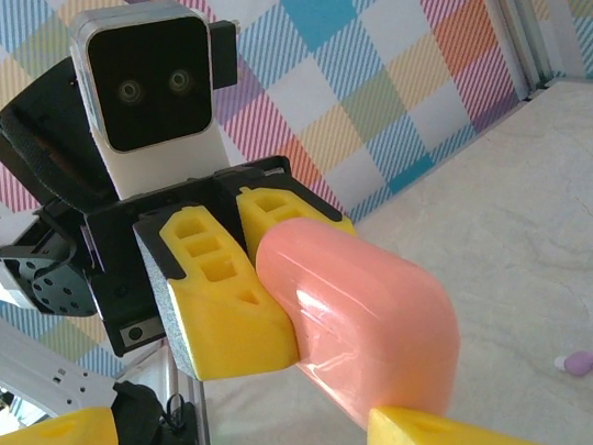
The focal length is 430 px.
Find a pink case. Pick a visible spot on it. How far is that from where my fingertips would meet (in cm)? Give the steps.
Where the fingertips would meet: at (243, 428), depth ≈ 9.3 cm
Pink case: at (375, 319), depth ≈ 8.5 cm
Ahead = object depth − fingertip depth = 8.5 − 9.3 = -0.8 cm
Right of the fingertips ≈ 2.6 cm
Down from the fingertips ≈ -2.4 cm
Distance = √(ahead² + right² + down²) = √((-0.8)² + 2.6² + (-2.4)²) = 3.6 cm
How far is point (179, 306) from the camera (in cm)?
12.1
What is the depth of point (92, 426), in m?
0.080
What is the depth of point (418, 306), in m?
0.084
